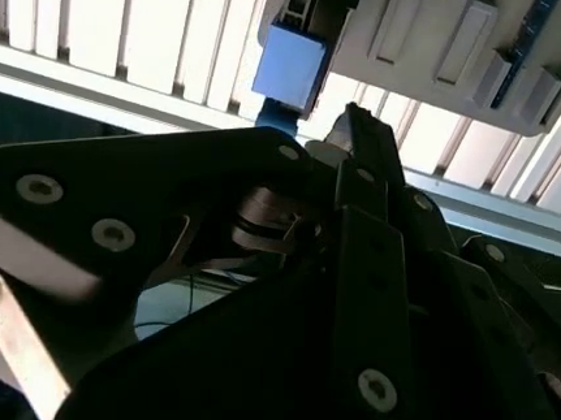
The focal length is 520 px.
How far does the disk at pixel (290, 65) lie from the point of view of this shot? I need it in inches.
Depth: 7.2 inches.

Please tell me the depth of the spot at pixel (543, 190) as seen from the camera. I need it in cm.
Depth: 37.8 centimetres.

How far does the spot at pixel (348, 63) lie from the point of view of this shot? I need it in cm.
33.0 centimetres.

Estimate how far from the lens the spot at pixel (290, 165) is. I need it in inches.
About 4.5 inches.

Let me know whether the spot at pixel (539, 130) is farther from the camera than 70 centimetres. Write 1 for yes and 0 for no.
0

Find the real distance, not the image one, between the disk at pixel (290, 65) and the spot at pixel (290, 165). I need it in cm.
Around 7.9 centimetres.

